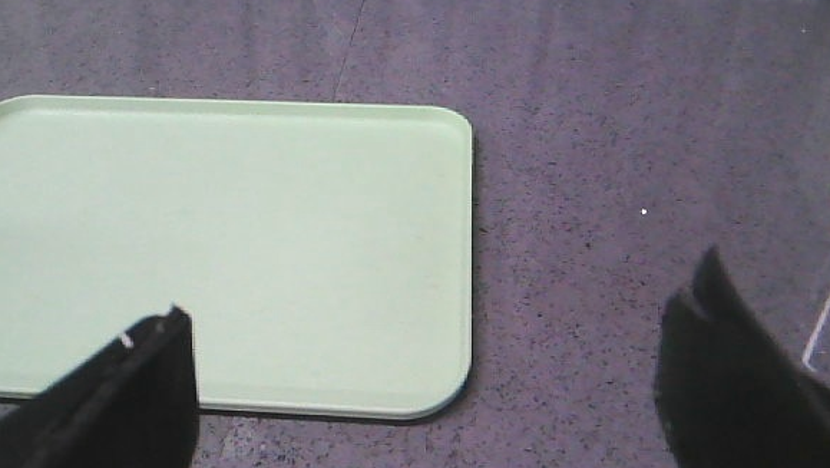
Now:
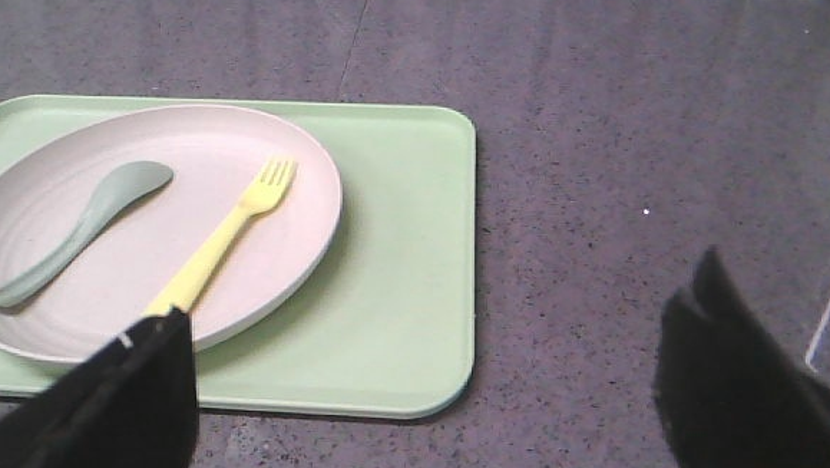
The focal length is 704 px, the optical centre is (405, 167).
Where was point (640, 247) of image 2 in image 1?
[637, 247]
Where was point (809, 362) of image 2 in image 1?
[806, 362]
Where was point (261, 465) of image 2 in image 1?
[258, 466]
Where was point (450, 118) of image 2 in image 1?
[448, 118]
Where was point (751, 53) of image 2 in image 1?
[749, 53]
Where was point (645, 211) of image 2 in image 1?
[643, 211]
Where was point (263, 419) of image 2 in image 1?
[259, 420]
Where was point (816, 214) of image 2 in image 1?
[813, 214]
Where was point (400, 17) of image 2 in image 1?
[398, 17]
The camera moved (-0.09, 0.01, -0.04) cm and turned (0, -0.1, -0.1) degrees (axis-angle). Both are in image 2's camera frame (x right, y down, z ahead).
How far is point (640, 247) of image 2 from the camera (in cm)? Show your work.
Same point in image 1: (637, 247)
Lens distortion: small
With the camera's turn undone = (637, 247) rotated by (0, 0.1, 0.1) degrees = (638, 247)
Disparity in x = 638 - 640 = -2 px, too small to triangulate
Depth by eye ≈ 43.5 cm
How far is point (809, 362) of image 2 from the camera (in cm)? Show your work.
Same point in image 1: (806, 362)
Lens distortion: small
With the camera's turn undone = (806, 362) rotated by (0, 0.1, 0.1) degrees = (807, 363)
Disparity in x = 807 - 809 = -2 px, too small to triangulate
Depth by eye ≈ 36.8 cm
